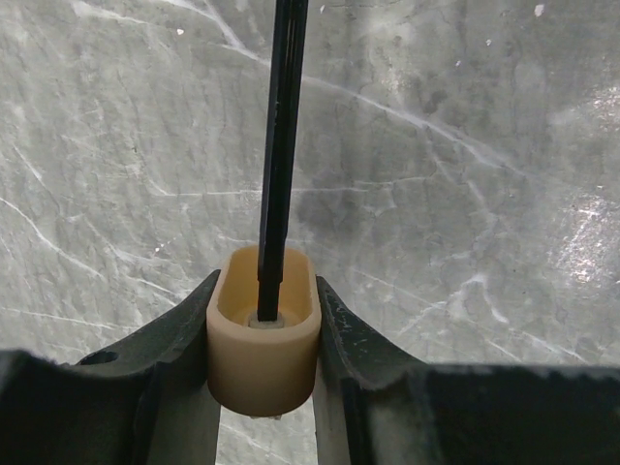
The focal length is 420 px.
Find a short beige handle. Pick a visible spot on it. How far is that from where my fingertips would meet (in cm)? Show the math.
Where the fingertips would meet: pixel (272, 284), depth ≈ 14.9 cm
Short beige handle: pixel (261, 358), depth ≈ 9.5 cm
Forward = object depth − fingertip depth = 9.5 − 14.9 = -5.4 cm
Right of the fingertips ≈ 0.0 cm
Down from the fingertips ≈ 1.1 cm
Total distance = √(forward² + right² + down²) = √((-5.4)² + 0.0² + 1.1²) = 5.5 cm
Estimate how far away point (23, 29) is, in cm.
18.7
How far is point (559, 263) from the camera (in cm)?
15.3
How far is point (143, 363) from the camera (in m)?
0.072
